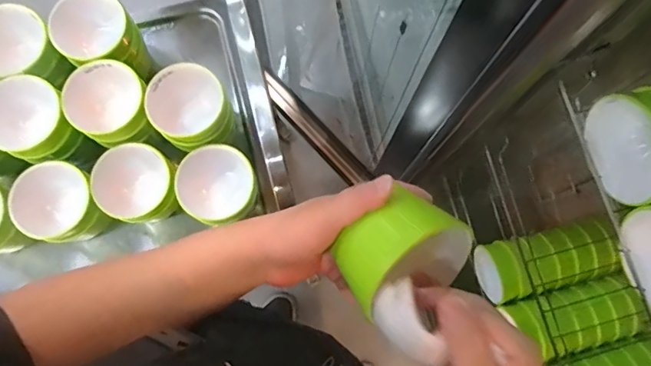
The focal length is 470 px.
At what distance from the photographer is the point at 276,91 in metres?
1.409

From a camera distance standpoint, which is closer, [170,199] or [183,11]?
[170,199]

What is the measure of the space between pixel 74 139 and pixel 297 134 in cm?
83.3

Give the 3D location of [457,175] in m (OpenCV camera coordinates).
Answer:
(0.264, -0.015, 0.950)

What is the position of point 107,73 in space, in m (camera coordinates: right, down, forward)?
(-0.317, -0.159, 0.690)

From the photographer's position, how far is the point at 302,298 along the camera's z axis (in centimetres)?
144.8

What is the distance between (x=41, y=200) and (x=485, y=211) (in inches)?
34.76

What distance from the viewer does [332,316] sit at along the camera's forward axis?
4.782 feet

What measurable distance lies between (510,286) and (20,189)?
0.817 meters

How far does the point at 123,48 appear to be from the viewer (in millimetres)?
719

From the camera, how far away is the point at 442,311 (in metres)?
0.341

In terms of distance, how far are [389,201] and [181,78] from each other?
0.443 metres

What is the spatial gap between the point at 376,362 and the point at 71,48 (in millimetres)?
1167

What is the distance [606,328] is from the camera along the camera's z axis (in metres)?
0.830

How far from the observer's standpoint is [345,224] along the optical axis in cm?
38.3

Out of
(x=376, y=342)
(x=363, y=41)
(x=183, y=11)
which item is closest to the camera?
(x=183, y=11)

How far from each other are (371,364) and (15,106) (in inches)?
45.71

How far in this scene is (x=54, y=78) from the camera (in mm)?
715

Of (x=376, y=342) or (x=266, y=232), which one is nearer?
(x=266, y=232)

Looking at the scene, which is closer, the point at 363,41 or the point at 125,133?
the point at 125,133

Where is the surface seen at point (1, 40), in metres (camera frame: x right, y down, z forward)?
(-0.502, -0.220, 0.734)

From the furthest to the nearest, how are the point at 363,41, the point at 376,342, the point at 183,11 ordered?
the point at 376,342, the point at 363,41, the point at 183,11

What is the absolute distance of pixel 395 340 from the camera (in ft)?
1.164
